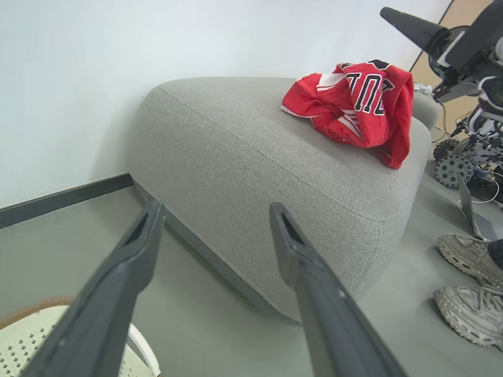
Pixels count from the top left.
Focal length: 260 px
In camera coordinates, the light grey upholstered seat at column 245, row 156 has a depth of 16.5 in.
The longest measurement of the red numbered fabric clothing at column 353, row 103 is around 7.5 in.
